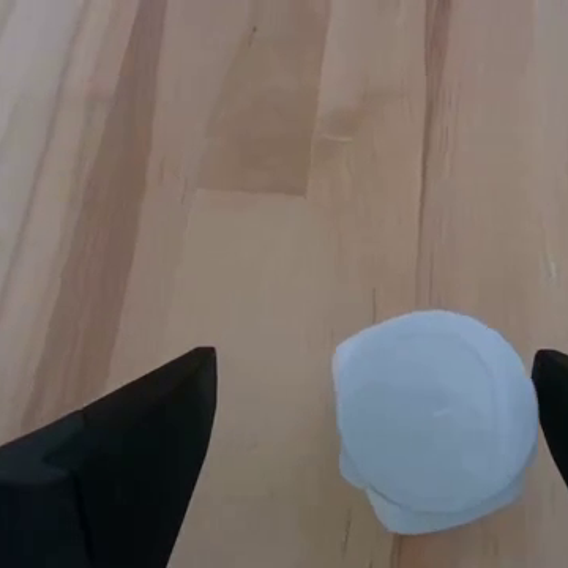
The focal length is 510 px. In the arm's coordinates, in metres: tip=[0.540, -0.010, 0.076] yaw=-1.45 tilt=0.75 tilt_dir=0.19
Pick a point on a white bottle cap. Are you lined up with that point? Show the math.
White bottle cap: pixel (436, 414)
Going straight down, the gripper lands at: (386, 377)
Error right in the image ≈ 0.009 m
Error up in the image ≈ -0.010 m
Image right, in the arm's axes = (cos(yaw), sin(yaw)) = (cos(-1.45), sin(-1.45)) = (0.121, -0.993)
Image up, in the arm's axes = (-sin(yaw), cos(yaw)) = (0.993, 0.121)
Move = error right * image right + error up * image up = 0.009 * (0.121, -0.993) + (-0.010) * (0.993, 0.121) = (-0.009, -0.010) m
Goal = tip + move = (0.540, -0.010) + (-0.009, -0.010) = (0.531, -0.020) m
Distance to move = sqrt((-0.009)^2 + (-0.010)^2) = 0.013 m
Lined up (within 0.02 m)? 0.013 < 0.02, so yes
